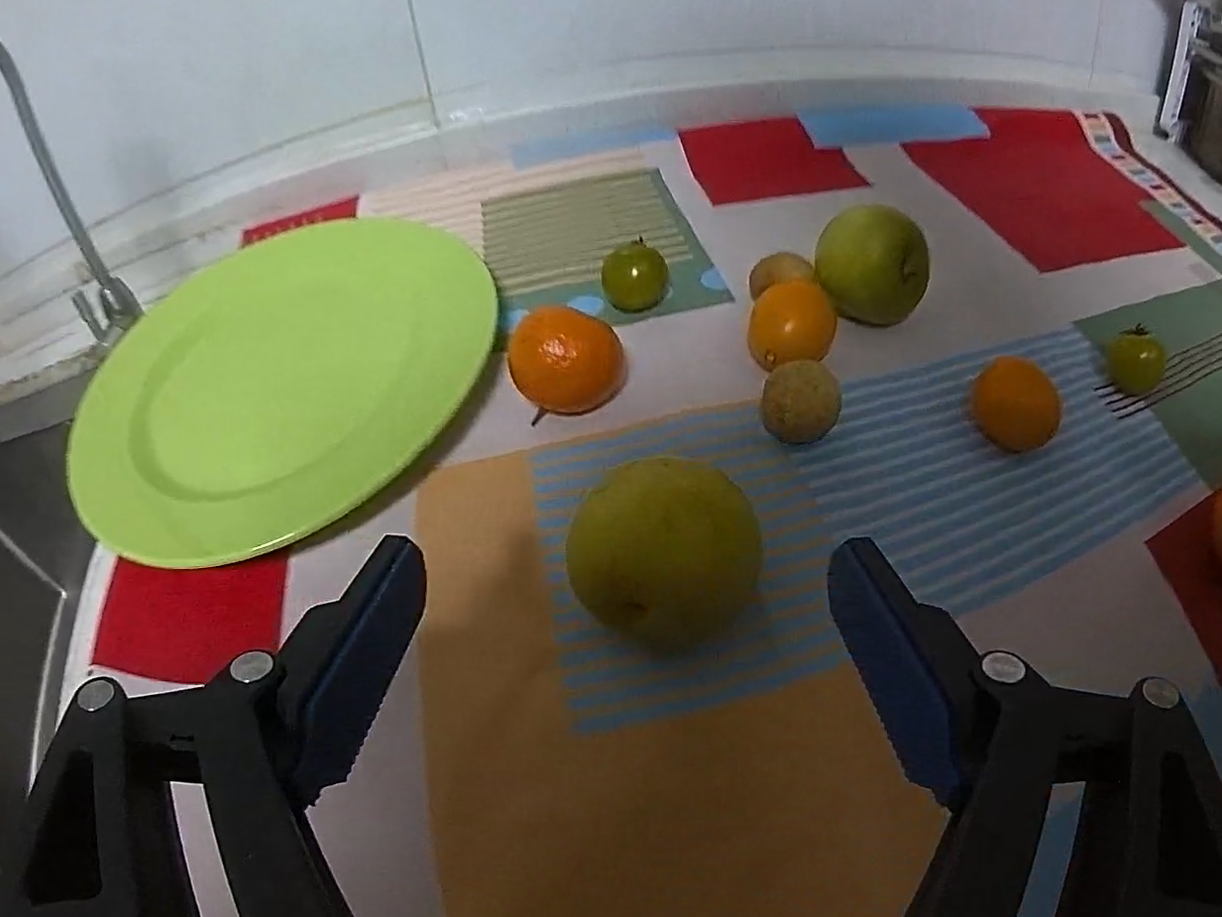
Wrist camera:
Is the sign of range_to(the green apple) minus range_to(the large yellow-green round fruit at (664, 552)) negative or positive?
positive
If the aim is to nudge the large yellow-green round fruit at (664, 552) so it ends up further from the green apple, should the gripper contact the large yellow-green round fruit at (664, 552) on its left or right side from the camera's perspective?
right
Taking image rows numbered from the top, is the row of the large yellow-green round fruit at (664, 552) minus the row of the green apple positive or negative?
positive
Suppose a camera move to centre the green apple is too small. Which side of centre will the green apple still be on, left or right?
right
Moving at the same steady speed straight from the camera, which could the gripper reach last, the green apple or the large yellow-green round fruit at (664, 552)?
the green apple
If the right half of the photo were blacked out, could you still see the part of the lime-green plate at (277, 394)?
yes
